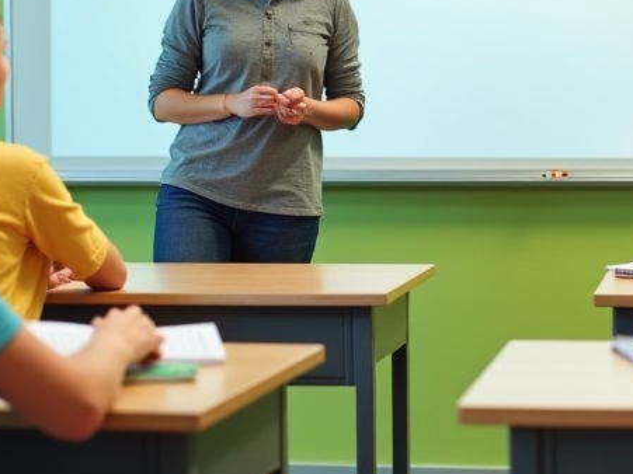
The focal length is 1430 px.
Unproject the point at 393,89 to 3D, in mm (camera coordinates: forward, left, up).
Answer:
(4282, -231, 445)

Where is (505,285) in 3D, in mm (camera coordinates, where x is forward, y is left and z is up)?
(4292, -571, -147)

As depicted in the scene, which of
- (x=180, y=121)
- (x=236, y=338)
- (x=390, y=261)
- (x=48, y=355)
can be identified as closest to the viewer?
(x=48, y=355)

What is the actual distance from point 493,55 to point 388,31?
33cm

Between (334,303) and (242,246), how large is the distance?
91 centimetres

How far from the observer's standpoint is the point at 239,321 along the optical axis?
9.49 feet

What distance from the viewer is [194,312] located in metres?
2.92

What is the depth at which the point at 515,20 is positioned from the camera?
4170 mm

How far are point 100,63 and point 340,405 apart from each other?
4.26 feet

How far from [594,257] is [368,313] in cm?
155

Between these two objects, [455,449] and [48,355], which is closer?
[48,355]

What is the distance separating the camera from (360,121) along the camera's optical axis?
4.04 m

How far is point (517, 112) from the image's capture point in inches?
165

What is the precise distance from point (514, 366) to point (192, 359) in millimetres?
460

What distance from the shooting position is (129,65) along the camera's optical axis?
4475mm

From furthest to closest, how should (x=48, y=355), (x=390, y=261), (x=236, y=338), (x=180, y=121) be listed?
(x=390, y=261)
(x=180, y=121)
(x=236, y=338)
(x=48, y=355)

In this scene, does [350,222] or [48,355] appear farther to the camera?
[350,222]

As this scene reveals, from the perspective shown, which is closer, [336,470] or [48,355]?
[48,355]

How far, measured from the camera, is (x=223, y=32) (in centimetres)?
369

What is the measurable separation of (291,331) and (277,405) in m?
0.74

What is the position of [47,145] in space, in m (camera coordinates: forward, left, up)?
(4.55, 0.84, 0.29)

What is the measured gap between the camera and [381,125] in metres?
4.30

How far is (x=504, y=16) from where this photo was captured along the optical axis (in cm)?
418
